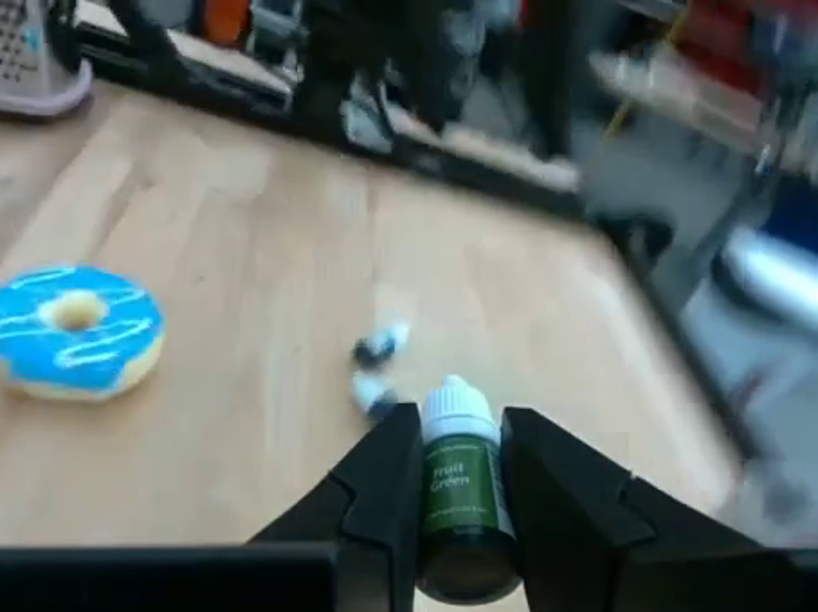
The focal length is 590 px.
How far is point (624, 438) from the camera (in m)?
0.428
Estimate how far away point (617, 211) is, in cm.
69.7
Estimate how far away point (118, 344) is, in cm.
28.6
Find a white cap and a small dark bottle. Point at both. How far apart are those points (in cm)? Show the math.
White cap: at (456, 407), depth ≈ 11.2 cm
Small dark bottle: at (467, 548), depth ≈ 8.8 cm
Gap across the image ≈ 1.8 cm
Depth gap = 11.2 - 8.8 = 2.4 cm
Total distance = √(gap across the image² + depth gap²) = √(1.8² + 2.4²) = 3.0 cm
